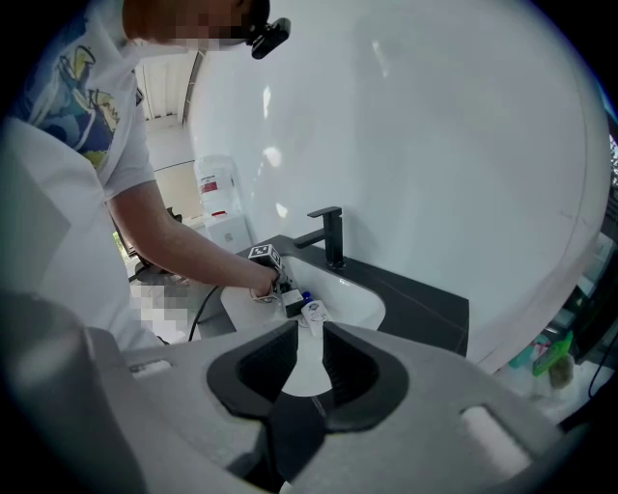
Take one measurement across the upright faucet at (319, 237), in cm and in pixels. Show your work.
Real span ~ 14.4 cm
Opposite edges: (295, 239), (342, 237)
Span in pixels = sqrt((342 - 295)**2 + (239 - 237)**2) = 47 px
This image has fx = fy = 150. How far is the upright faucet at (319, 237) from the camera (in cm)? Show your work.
Depth = focal length * real span / span in pixels = 150 * 14.4 / 47 = 46.0 cm
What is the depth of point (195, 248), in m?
0.241
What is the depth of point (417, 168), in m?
0.263
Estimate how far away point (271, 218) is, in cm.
78.3
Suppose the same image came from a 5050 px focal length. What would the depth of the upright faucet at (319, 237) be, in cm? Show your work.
Depth = focal length * real span / span in pixels = 5050 * 14.4 / 47 = 1547.2 cm
